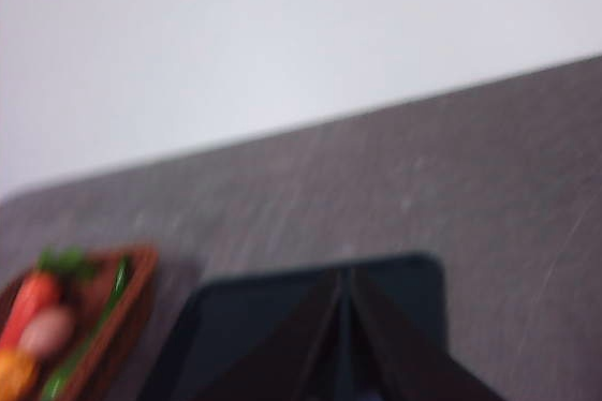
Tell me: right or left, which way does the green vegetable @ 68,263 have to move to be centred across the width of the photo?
right
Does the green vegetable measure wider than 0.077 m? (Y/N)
N
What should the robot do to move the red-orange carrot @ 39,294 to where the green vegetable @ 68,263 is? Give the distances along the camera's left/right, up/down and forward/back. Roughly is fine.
right 0.02 m / up 0.03 m / forward 0.03 m
